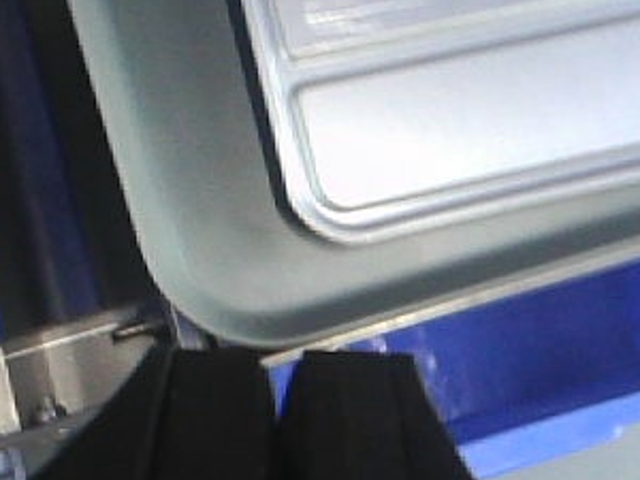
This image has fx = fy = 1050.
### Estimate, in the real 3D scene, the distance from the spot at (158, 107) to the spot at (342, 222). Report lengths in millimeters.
About 56mm.

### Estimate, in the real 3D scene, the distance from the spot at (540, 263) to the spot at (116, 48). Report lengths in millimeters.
About 126mm.

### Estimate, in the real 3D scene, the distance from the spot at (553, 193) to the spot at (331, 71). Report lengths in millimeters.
About 68mm.

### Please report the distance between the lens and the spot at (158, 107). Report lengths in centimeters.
About 27.2cm.

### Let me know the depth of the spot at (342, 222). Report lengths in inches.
About 10.7in.

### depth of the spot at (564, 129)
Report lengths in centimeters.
About 28.8cm.

